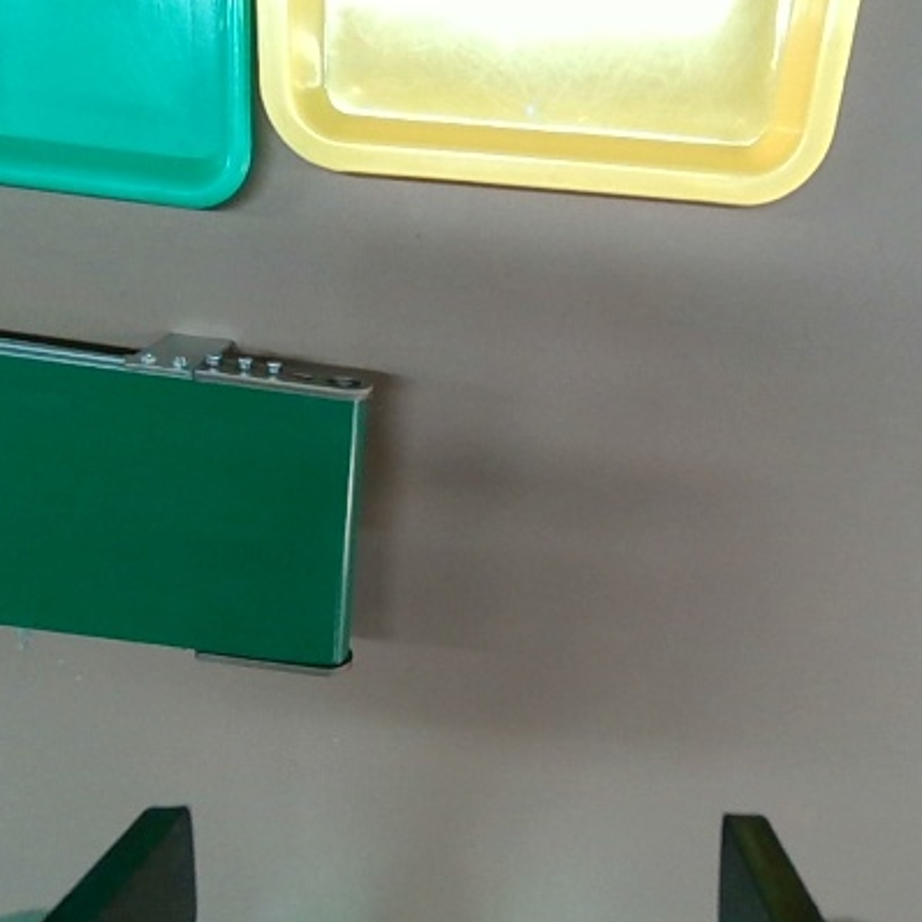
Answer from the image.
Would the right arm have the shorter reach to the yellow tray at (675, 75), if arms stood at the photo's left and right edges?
yes

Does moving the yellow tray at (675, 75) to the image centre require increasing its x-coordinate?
no

